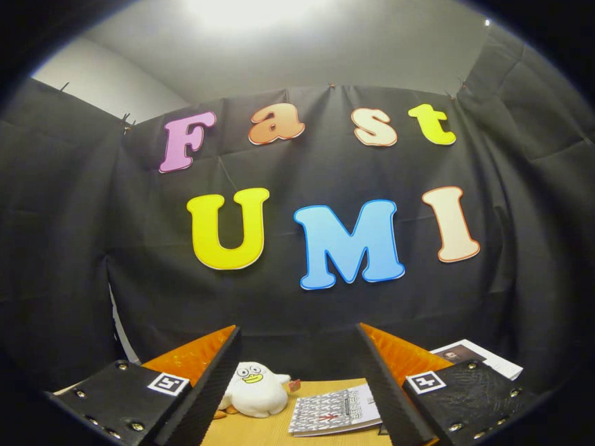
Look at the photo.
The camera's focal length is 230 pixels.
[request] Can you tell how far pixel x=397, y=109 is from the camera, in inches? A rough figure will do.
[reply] 34 inches.
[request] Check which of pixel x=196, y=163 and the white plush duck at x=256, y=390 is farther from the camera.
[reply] Pixel x=196, y=163.
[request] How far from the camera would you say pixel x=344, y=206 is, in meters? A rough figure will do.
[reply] 0.77 meters.
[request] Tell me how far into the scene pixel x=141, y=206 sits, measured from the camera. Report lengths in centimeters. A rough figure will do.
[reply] 87 centimeters.
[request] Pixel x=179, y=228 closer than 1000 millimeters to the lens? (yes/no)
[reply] Yes.
